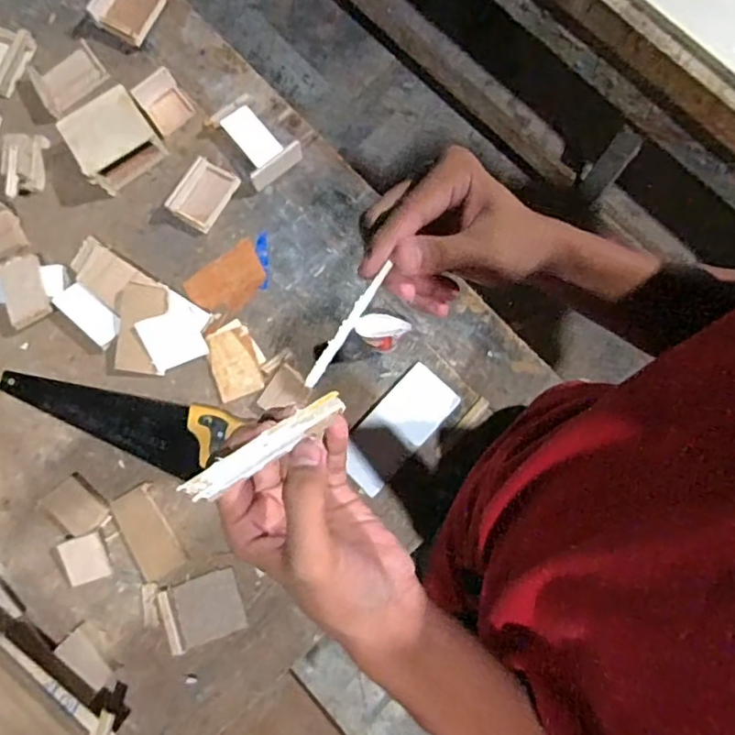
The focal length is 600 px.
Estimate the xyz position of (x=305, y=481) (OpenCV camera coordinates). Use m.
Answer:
(-0.030, 0.055, 0.290)

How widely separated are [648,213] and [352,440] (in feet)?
3.711

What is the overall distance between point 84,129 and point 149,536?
1.749 ft

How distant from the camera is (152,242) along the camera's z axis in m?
0.825

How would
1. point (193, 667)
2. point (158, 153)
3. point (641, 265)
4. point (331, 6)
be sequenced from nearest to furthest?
point (641, 265) → point (193, 667) → point (158, 153) → point (331, 6)

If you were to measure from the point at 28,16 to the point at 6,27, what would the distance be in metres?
0.037

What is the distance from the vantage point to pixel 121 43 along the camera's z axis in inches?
33.97

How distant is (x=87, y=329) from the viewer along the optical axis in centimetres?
79.3

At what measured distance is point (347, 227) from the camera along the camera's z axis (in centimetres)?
80.3

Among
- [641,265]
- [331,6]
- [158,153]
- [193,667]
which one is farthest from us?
[331,6]

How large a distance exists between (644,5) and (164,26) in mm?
697

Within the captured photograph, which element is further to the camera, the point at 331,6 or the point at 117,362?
the point at 331,6

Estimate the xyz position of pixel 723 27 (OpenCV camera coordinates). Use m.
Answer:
(0.504, -0.481, 0.844)

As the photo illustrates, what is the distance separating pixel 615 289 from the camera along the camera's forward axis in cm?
39.9

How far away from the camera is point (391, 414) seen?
29.53 inches

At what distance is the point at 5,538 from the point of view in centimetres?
77.5

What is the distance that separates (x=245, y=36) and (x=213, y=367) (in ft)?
4.750

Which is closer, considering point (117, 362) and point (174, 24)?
point (117, 362)

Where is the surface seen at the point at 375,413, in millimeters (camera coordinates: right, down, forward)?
(10, 58, 748)

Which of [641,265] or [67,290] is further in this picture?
[67,290]

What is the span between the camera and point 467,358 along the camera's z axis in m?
0.780

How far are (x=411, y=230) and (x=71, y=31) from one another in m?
0.836

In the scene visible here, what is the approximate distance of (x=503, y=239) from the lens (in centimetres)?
34.1
